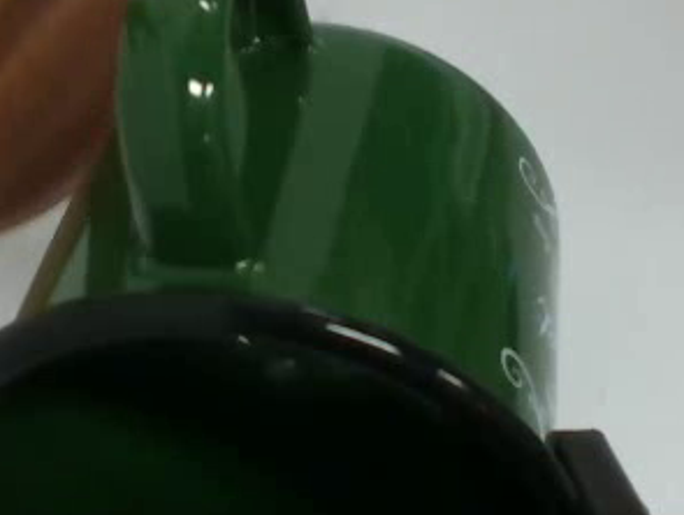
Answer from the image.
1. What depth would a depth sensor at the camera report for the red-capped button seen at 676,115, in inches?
There isn't a red-capped button in this view.
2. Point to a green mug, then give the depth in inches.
337,235, 6.6 inches
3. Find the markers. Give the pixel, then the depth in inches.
I don't see any markers in this image.
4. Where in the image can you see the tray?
I can't see the tray here.
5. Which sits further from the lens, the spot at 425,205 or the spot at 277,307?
the spot at 425,205
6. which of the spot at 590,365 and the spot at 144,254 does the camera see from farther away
the spot at 590,365
